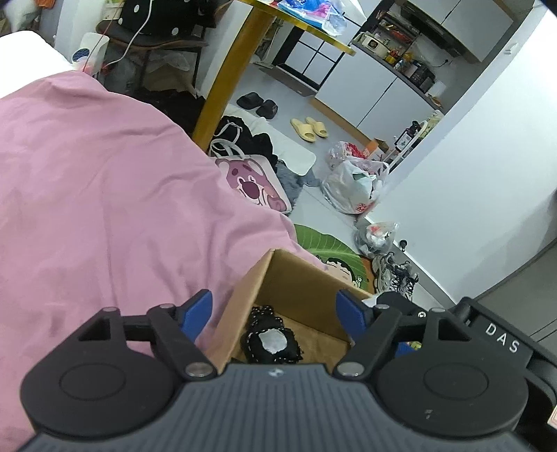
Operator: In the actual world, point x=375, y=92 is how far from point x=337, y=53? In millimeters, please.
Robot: They're about 744 millimeters apart.
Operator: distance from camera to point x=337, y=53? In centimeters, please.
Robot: 213.0 centimeters or so.
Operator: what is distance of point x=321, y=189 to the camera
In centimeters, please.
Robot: Roughly 132.3 centimeters from the viewpoint.
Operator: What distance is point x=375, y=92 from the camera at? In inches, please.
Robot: Somewhere near 72.1 inches.
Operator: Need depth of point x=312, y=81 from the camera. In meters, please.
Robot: It's about 2.436 meters away.
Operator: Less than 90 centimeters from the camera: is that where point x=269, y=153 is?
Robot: No
